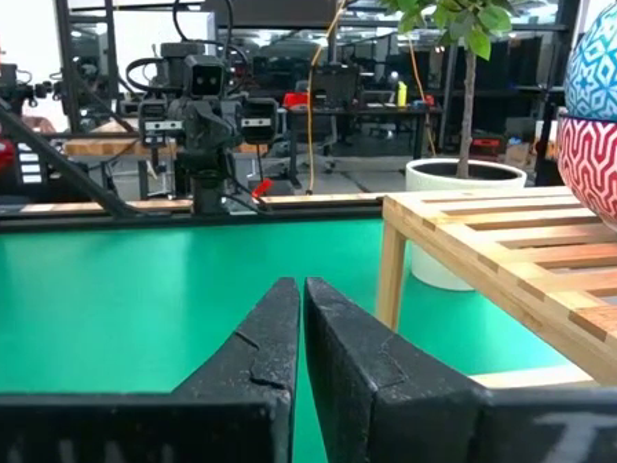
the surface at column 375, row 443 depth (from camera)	6.3 cm
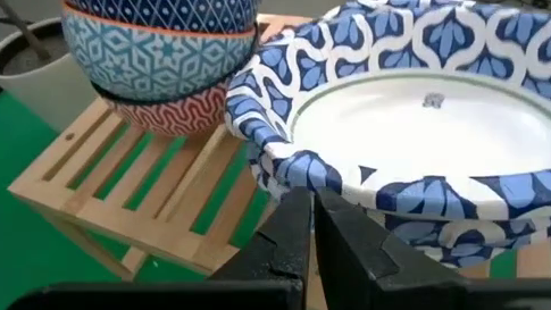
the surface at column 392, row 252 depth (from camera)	6.8 cm
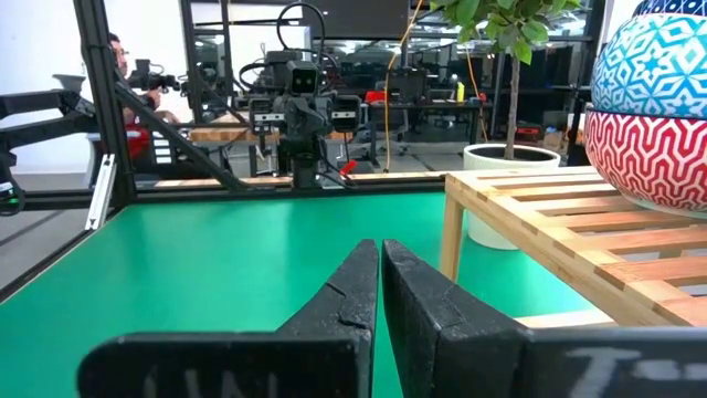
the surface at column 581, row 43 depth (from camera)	416.4 cm
